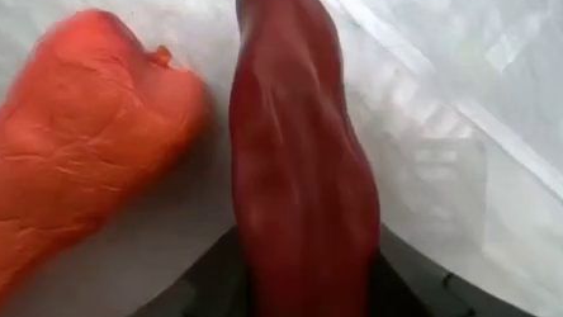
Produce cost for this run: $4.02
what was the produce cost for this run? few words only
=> $4.02
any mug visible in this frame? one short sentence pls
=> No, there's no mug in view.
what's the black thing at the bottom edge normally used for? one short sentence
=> It looks like a gripper, which is used for grasping and holding objects.
Estimate how far from the lens the dark red long chili at (297, 169) is. Round it.
=> Approximately 8 cm
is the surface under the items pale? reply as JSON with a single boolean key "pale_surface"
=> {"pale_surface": true}
